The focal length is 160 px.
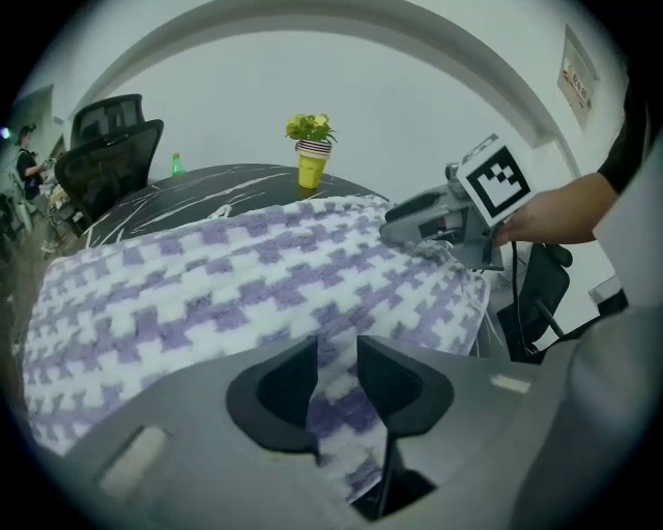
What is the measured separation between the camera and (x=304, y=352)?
8.7 cm

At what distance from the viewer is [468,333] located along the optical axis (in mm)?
149

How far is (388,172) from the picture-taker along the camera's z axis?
2.223ft

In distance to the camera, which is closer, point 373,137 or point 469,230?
point 469,230

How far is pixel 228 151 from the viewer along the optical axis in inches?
25.58

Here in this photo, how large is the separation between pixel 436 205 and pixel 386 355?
18.1 cm

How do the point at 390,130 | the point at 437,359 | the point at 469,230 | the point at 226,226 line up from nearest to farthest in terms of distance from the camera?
the point at 437,359 < the point at 469,230 < the point at 226,226 < the point at 390,130

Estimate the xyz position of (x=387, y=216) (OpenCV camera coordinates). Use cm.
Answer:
(9.1, -7.4, 25.6)

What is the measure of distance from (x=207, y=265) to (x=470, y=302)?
0.35 meters

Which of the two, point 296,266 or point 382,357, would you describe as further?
point 296,266

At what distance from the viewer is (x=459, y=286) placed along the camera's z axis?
0.21 metres

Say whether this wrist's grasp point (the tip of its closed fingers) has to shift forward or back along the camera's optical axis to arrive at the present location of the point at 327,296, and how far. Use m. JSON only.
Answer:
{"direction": "forward", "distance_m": 0.037}

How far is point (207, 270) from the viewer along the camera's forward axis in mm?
129

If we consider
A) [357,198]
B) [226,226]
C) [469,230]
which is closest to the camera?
[469,230]

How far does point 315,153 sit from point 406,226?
0.812ft

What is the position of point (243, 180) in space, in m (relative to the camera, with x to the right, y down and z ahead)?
(-0.211, -0.185, 0.312)

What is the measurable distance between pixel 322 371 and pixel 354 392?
0.03 metres

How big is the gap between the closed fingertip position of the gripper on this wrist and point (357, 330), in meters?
0.02

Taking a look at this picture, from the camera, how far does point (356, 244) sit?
21.7 cm

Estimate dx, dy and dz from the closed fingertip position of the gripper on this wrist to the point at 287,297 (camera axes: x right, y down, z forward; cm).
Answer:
(-5.0, -1.9, 2.6)

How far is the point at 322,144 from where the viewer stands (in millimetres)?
287

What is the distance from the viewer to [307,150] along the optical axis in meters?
0.29

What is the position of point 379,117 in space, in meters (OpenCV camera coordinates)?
(0.193, -0.613, 0.519)

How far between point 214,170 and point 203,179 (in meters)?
0.08

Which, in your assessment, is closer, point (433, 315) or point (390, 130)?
point (433, 315)

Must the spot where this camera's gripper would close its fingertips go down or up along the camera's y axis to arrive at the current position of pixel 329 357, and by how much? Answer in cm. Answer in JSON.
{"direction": "down", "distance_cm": 2.1}

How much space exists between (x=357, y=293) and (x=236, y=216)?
18.6cm
